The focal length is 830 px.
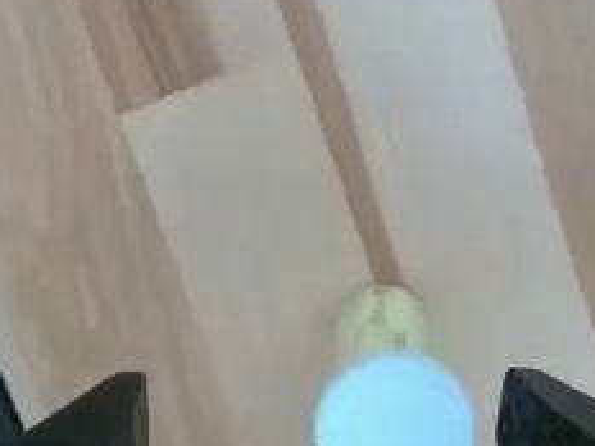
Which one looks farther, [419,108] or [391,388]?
[419,108]

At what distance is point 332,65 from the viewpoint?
18.5 centimetres

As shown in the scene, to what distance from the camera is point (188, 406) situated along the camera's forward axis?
20.2 centimetres

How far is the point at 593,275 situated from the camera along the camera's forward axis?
188 millimetres

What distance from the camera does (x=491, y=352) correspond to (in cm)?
19.3

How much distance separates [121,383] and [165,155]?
101 millimetres

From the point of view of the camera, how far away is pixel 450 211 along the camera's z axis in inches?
7.41

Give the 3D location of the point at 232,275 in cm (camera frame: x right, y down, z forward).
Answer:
(-1.6, 1.3, 19.6)

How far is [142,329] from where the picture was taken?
0.200 metres

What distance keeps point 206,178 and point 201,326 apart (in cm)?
3.6

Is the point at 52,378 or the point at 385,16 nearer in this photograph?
the point at 385,16

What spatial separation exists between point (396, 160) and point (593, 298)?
0.176 ft

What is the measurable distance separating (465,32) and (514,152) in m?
0.028

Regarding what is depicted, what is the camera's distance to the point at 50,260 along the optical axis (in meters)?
0.199

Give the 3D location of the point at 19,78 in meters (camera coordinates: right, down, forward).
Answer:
(-0.065, -0.034, 0.192)

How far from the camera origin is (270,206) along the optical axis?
0.192 m

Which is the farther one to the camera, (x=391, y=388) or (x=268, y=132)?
(x=268, y=132)
